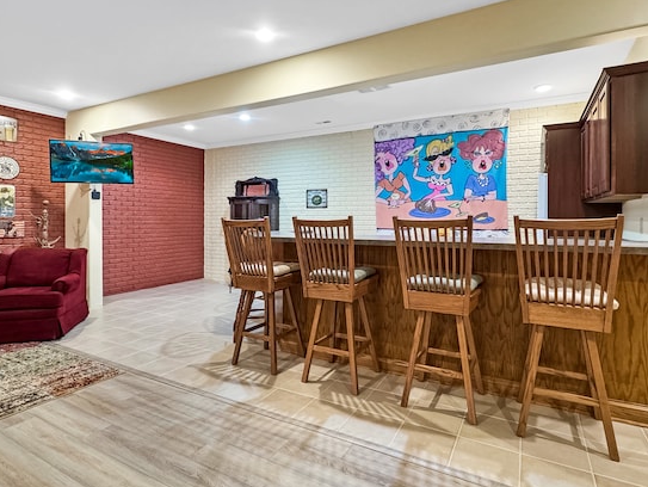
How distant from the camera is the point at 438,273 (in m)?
2.33

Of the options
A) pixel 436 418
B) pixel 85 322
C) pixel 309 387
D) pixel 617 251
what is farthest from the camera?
pixel 85 322

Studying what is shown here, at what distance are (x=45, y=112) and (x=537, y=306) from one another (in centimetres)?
618

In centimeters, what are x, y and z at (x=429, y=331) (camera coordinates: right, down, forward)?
(74, 62, 257)

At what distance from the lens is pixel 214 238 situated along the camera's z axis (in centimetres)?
769

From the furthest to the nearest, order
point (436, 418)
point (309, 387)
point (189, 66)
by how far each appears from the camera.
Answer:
1. point (189, 66)
2. point (309, 387)
3. point (436, 418)

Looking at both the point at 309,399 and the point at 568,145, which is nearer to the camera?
the point at 309,399

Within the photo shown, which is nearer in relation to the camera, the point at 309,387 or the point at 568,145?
the point at 309,387

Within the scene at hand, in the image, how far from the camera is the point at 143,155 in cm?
653

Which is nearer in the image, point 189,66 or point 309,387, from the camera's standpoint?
point 309,387

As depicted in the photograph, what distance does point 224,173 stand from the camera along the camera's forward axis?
7.54 m

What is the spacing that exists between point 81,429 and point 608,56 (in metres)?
5.16

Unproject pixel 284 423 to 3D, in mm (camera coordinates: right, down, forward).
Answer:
(-236, 1084, 2208)

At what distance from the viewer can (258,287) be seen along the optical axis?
115 inches

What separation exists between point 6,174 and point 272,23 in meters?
4.12

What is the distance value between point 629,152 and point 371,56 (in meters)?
1.96

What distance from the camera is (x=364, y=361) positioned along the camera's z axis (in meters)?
3.01

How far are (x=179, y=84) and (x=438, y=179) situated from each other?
3.66m

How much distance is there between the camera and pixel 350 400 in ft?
8.15

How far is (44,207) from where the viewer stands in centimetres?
509

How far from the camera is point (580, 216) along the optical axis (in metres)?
3.73

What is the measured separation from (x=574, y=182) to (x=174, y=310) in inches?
197

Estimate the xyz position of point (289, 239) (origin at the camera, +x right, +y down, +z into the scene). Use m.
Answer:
(-0.31, -0.04, 3.27)
